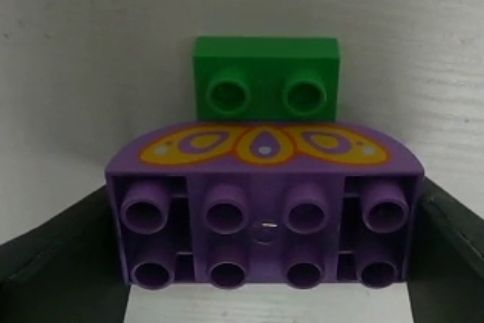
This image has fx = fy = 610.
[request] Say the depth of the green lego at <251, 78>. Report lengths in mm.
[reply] 130 millimetres
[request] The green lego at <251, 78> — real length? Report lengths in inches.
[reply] 1.2 inches
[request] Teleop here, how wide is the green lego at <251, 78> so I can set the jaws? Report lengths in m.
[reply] 0.018 metres
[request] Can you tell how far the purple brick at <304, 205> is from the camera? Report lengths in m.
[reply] 0.123 metres
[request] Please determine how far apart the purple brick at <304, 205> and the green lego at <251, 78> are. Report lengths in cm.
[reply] 2.9 centimetres
